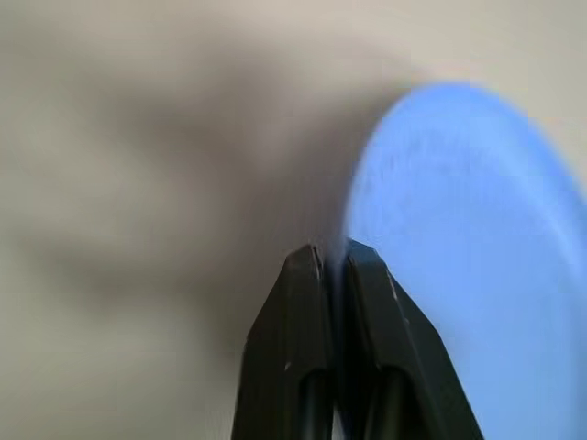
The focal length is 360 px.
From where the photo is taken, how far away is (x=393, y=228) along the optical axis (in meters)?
0.12

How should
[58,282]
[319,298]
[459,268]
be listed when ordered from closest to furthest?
[319,298]
[58,282]
[459,268]

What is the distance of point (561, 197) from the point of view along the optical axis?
181 millimetres

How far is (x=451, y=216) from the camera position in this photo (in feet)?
0.48

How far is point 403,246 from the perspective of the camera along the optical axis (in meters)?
0.13

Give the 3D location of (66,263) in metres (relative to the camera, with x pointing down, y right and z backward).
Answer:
(0.012, -0.062, -0.101)

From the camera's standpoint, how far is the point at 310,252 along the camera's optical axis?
0.08 m

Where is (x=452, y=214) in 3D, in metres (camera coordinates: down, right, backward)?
(-0.002, 0.066, -0.146)

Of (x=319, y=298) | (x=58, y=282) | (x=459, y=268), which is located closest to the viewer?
(x=319, y=298)

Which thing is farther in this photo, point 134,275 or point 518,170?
point 518,170

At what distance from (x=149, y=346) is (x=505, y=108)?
7.04 inches

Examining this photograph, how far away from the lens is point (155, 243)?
4.44 inches

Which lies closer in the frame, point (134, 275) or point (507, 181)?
point (134, 275)

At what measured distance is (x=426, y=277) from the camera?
5.06 inches

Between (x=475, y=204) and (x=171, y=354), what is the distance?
0.13 meters

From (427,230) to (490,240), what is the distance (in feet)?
0.14

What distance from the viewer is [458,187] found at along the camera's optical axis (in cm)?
15.2

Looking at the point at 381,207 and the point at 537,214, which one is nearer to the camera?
the point at 381,207

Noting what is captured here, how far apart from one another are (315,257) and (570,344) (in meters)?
0.16

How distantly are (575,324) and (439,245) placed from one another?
0.313 feet

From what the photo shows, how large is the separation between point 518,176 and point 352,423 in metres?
0.16

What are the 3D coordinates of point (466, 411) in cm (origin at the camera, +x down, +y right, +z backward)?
(3.1, 2.9, -5.7)

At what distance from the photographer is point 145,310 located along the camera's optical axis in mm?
106
